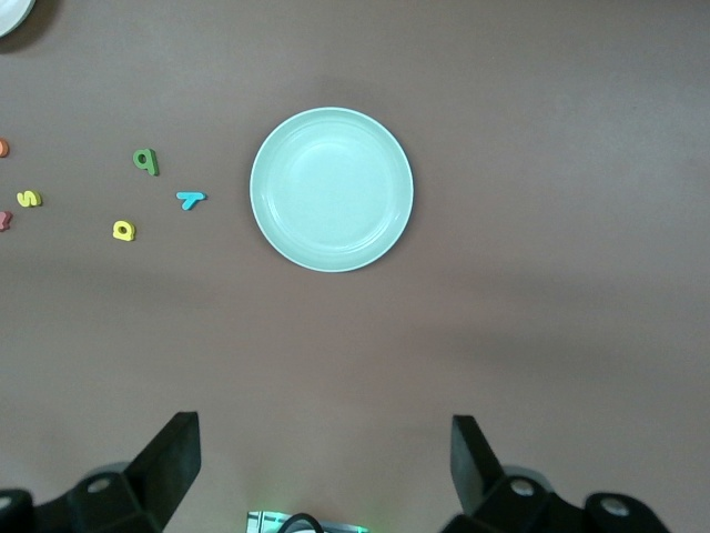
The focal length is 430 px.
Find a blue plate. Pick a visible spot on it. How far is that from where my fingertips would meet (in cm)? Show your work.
Where the fingertips would meet: pixel (329, 424), depth ≈ 16.4 cm
Blue plate: pixel (331, 191), depth ≈ 54.2 cm
Forward = object depth - fingertip depth = 54.2 - 16.4 = 37.8 cm
Right of the fingertips ≈ -2.3 cm
Down from the fingertips ≈ -15.6 cm
Total distance = √(forward² + right² + down²) = √(37.8² + (-2.3)² + (-15.6)²) = 41.0 cm
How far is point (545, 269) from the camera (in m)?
0.560
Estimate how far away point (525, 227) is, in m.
0.548
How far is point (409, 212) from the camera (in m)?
0.549
